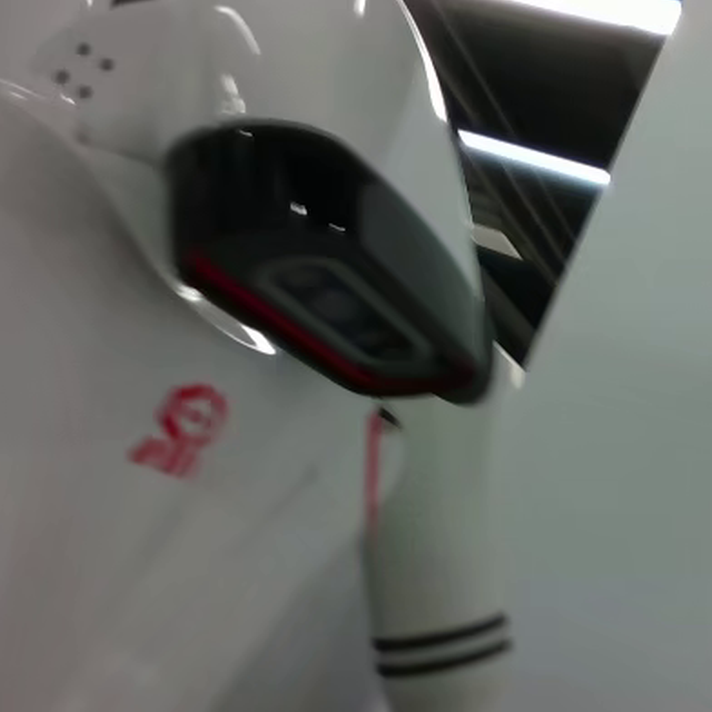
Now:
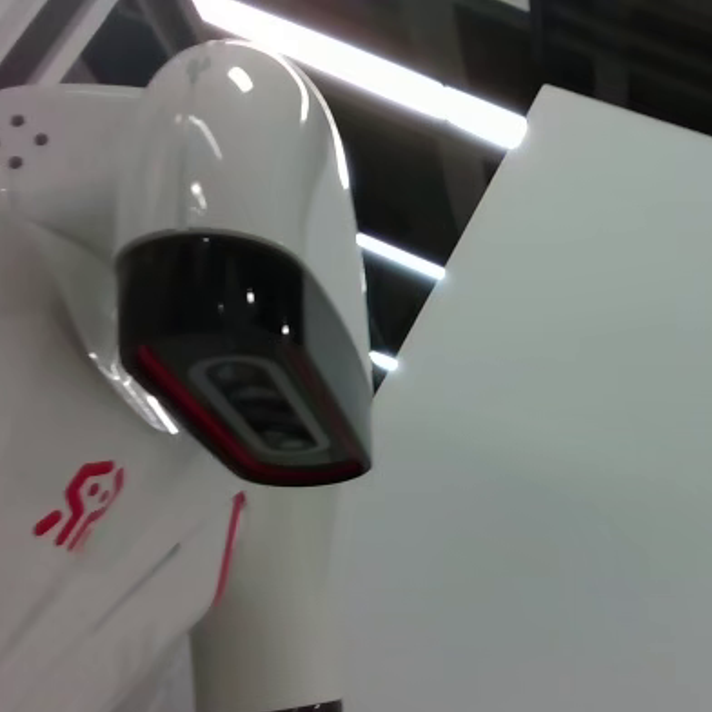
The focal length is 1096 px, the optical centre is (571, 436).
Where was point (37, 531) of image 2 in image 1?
[135, 458]
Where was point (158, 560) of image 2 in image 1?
[295, 484]
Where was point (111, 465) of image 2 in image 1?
[208, 389]
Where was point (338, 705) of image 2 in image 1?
[503, 619]
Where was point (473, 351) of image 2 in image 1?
[641, 255]
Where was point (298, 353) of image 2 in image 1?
[359, 247]
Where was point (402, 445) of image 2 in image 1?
[577, 360]
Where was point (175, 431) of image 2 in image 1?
[272, 351]
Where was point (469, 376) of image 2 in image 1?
[639, 282]
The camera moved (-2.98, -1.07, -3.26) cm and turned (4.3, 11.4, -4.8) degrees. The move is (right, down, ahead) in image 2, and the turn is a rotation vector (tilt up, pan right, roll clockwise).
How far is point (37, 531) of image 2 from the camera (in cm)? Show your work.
In image 1: (135, 458)
Lens distortion: small
Corrected for the turn = (135, 458) rotated by (-4.3, -11.4, 4.8) degrees = (-149, 497)
Shift in x = -149 - 37 = -186 px
Pixels from centre = -149 - 571 = -720 px
Depth = (focal length * move right - pixels from centre * move ahead) / shift = (1096 * (-2.98) - (-720) * (-3.26)) / (-186) = (-3266.08 - 2347.2) / (-186) = -5613.28 / (-186) = 30.2 cm
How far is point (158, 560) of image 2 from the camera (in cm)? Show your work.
In image 1: (295, 484)
Lens distortion: small
Corrected for the turn = (295, 484) rotated by (-4.3, -11.4, 4.8) degrees = (38, 539)
Shift in x = 38 - 158 = -120 px
Pixels from centre = 38 - 571 = -533 px
Depth = (focal length * move right - pixels from centre * move ahead) / shift = (1096 * (-2.98) - (-533) * (-3.26)) / (-120) = (-3266.08 - 1737.58) / (-120) = -5003.66 / (-120) = 41.7 cm
